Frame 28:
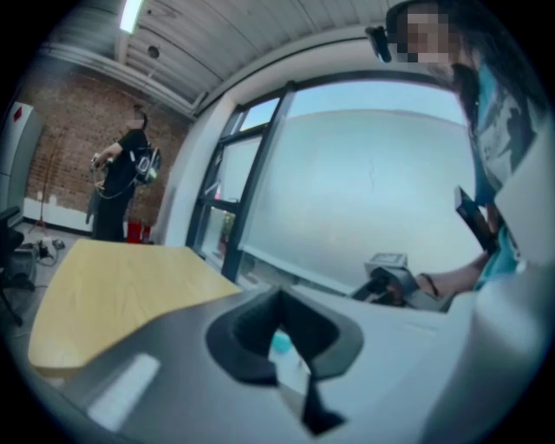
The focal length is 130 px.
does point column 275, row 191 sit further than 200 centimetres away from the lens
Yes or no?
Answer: no
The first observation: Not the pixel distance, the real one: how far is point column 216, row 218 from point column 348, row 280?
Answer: 160 centimetres
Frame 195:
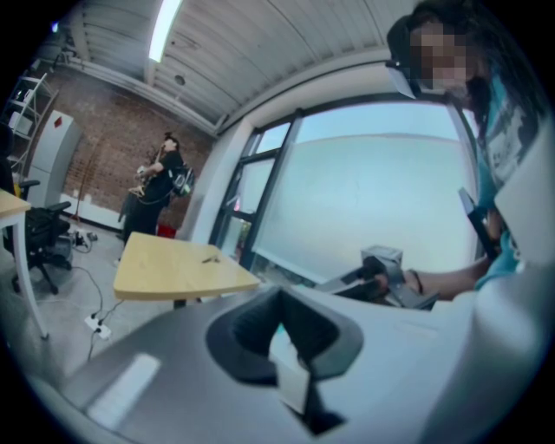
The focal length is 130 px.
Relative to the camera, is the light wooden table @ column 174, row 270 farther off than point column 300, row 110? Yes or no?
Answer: no
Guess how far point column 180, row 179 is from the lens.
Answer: 130 centimetres
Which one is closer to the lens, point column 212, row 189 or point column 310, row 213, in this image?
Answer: point column 310, row 213
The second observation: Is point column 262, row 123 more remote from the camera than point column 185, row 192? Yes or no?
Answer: yes
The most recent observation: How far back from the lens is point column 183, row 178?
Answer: 131 centimetres
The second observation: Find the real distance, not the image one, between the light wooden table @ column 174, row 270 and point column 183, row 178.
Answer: 133 centimetres
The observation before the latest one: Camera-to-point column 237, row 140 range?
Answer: 140 centimetres
